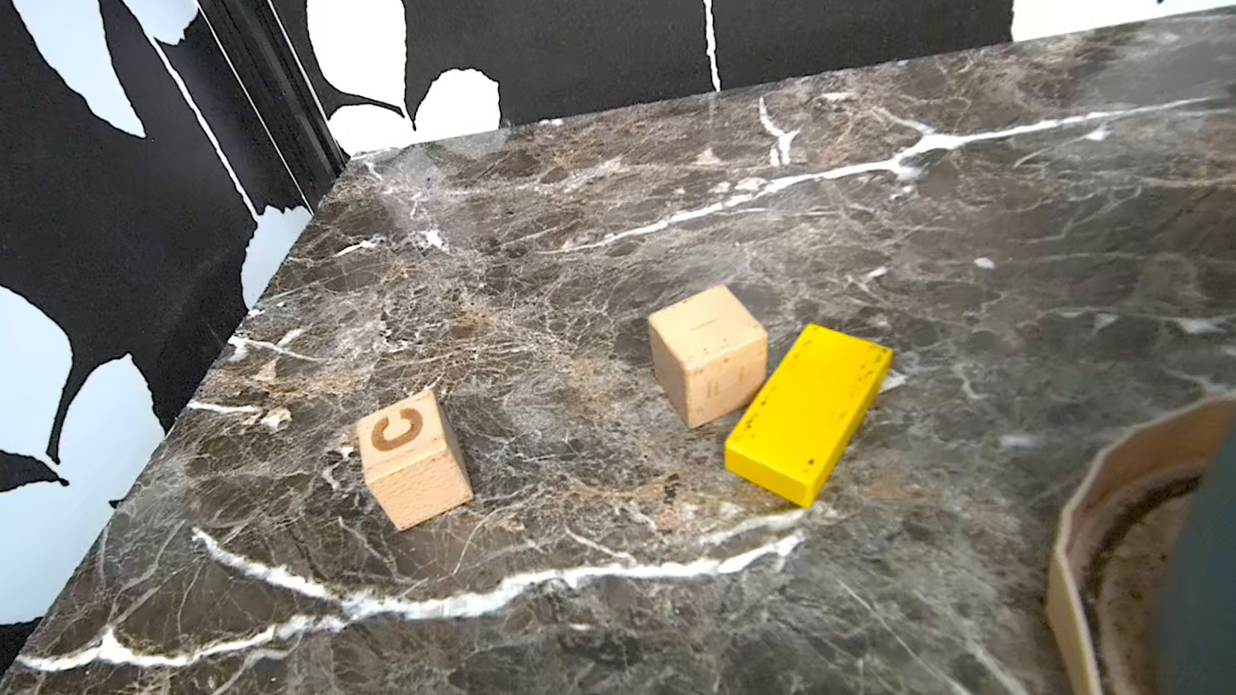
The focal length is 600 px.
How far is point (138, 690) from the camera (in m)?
0.20
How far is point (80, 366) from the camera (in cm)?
30.4
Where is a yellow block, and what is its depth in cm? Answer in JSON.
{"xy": [797, 428], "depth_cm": 18.5}
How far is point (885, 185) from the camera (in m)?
0.27
